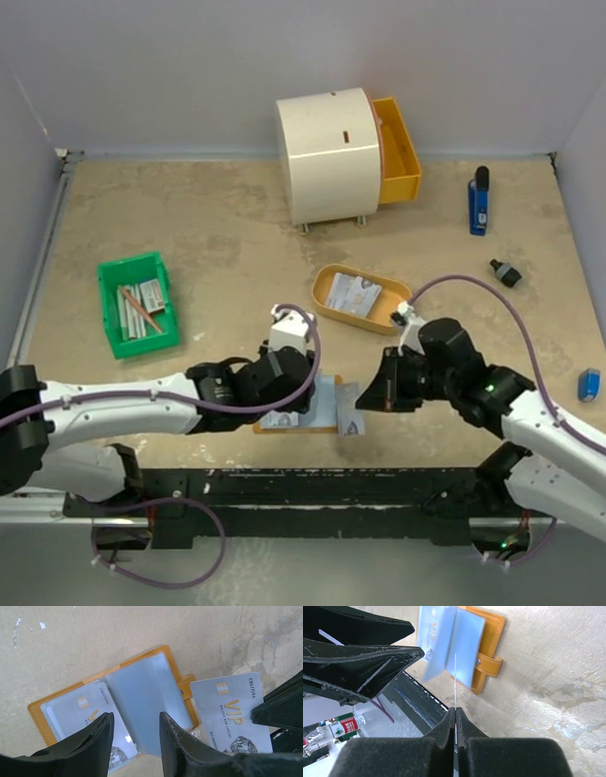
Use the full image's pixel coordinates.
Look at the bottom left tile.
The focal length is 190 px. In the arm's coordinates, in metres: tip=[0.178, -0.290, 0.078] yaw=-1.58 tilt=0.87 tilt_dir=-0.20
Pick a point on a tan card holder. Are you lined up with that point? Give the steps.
Tan card holder: pixel (37, 711)
Going straight down, the gripper lands at: (126, 708)
Gap right in the image ≈ -0.088 m
Gap up in the image ≈ -0.002 m
Image right, in the arm's axes = (cos(yaw), sin(yaw)) = (cos(-1.58), sin(-1.58)) = (-0.009, -1.000)
Image up, in the arm's axes = (-sin(yaw), cos(yaw)) = (1.000, -0.009)
Move = gap right × image right + gap up × image up = -0.088 × (-0.009, -1.000) + (-0.002) × (1.000, -0.009) = (-0.001, 0.088) m
Target = tip + move = (0.178, -0.290) + (-0.001, 0.088) = (0.177, -0.202) m
Distance to move = √((-0.001)² + 0.088²) = 0.088 m
Lined up (within 0.02 m)? 0.088 ≥ 0.02, so no
